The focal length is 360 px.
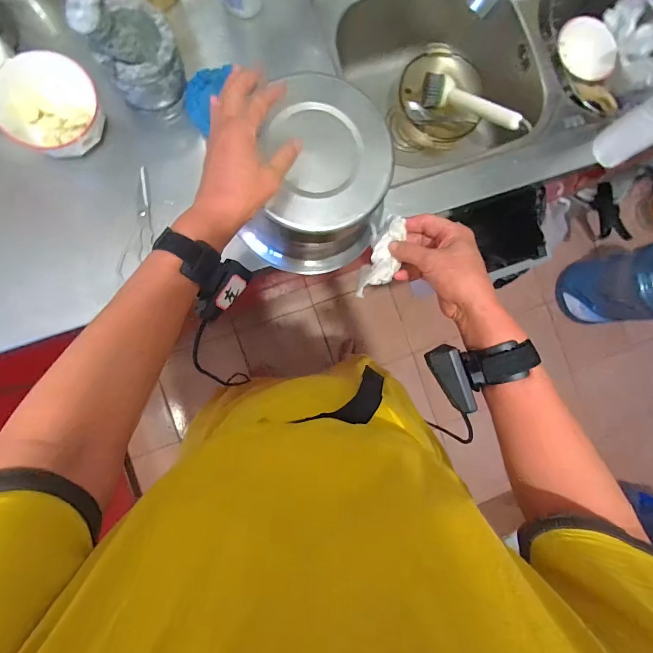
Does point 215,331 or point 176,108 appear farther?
point 215,331

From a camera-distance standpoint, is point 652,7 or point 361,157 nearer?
point 361,157

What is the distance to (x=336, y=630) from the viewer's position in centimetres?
17.0

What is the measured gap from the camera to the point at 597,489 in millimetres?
308

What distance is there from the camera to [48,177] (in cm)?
56.2

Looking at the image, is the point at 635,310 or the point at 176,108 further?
the point at 635,310

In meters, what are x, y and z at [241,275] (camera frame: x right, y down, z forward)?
(-0.089, -0.054, 0.381)

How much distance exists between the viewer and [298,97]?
0.431 meters

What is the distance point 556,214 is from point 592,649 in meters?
1.266

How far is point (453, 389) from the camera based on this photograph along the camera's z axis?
0.371m

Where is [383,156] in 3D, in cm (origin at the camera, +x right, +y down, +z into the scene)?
(7.1, -21.1, 44.9)

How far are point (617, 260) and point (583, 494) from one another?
4.025ft

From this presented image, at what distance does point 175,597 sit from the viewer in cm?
18.5

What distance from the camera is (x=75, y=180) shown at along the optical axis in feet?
1.897

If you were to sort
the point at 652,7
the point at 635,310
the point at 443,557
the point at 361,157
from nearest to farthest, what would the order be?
1. the point at 443,557
2. the point at 361,157
3. the point at 652,7
4. the point at 635,310

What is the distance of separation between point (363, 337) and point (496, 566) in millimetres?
1103

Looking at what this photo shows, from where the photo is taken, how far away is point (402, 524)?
0.228m

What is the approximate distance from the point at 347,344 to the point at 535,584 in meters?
1.092

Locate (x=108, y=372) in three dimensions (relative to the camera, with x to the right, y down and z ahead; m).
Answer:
(-0.167, 0.036, 0.279)

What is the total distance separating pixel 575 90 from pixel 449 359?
65.0 centimetres

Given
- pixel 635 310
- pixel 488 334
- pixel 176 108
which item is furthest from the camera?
pixel 635 310

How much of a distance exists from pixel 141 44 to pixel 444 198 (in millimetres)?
478

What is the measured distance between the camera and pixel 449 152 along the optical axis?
0.786 meters
